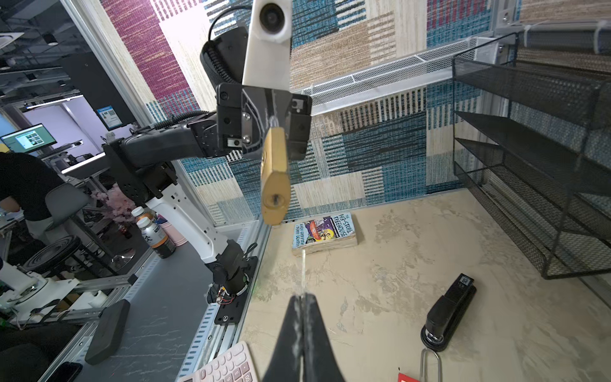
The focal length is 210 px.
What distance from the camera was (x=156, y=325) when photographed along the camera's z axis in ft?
2.003

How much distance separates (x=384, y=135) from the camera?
68.4 centimetres

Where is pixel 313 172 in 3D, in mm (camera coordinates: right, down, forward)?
(42, -54, 778)

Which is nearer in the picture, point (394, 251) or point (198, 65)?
point (394, 251)

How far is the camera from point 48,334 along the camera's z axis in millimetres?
666

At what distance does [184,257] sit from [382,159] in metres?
0.800

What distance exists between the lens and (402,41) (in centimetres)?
55.6

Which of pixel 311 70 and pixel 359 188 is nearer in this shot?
pixel 311 70

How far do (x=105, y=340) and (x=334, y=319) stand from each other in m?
0.626

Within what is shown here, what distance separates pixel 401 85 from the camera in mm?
544

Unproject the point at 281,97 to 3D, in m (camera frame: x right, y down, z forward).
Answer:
(-0.020, -0.082, 0.208)

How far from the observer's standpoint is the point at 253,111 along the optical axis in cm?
19.0

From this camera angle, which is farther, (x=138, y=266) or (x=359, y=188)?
(x=138, y=266)

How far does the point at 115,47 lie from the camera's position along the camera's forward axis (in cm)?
62.4

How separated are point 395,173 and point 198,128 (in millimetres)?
636

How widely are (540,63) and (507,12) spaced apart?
156 mm

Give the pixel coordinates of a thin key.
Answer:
(302, 274)

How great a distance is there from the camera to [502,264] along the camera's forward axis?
46.7cm

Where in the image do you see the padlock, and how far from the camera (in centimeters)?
(274, 178), 11.4 centimeters
